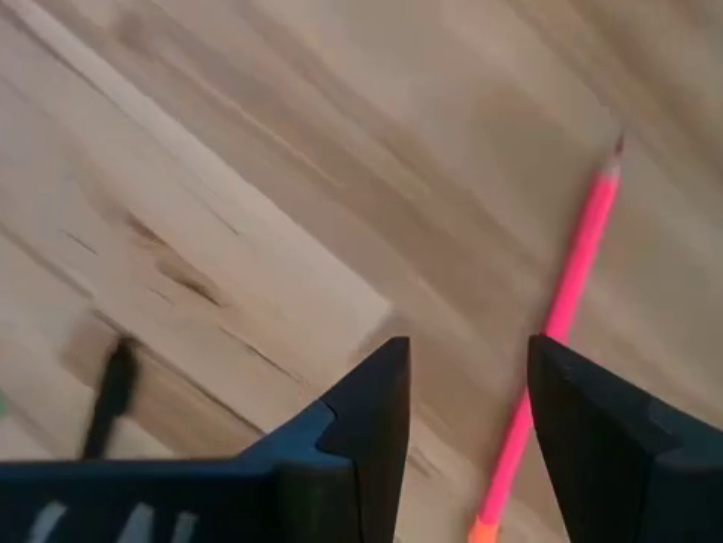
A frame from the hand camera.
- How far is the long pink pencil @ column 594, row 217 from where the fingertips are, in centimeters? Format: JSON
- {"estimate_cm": 8.2}
